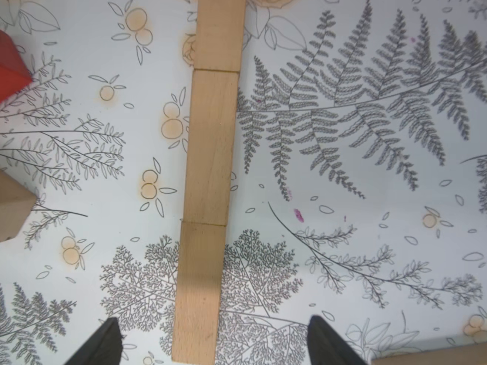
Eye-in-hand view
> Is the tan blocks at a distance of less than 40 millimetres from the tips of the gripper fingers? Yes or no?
no
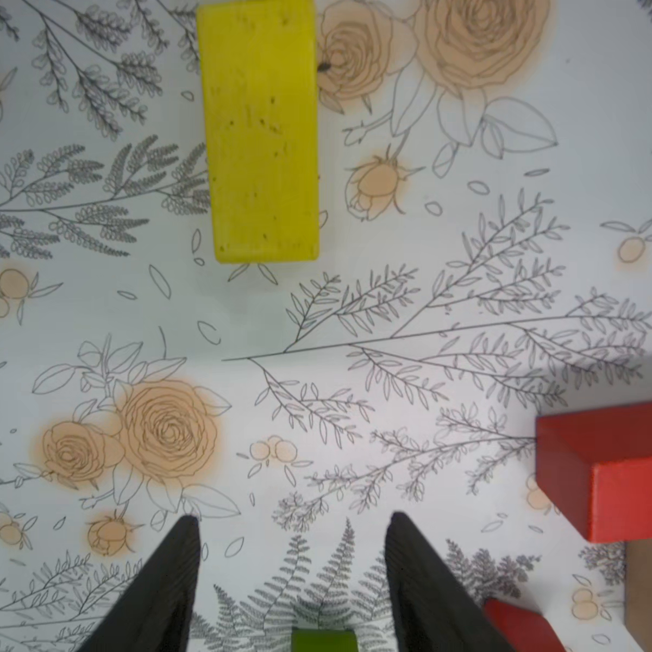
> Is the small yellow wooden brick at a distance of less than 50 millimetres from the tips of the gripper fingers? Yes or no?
no
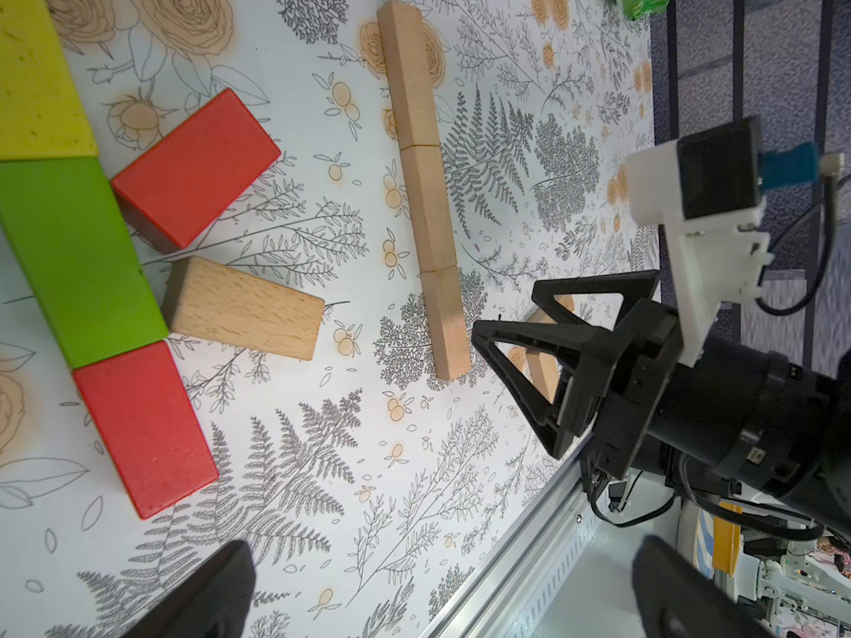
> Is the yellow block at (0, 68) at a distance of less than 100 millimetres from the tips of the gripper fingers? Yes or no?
no
